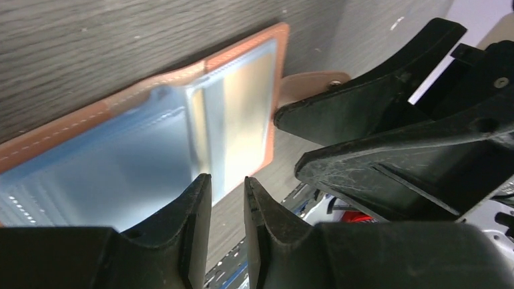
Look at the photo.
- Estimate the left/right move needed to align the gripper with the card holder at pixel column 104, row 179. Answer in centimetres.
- left 4.7 cm
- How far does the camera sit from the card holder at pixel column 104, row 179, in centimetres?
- 11.2 cm
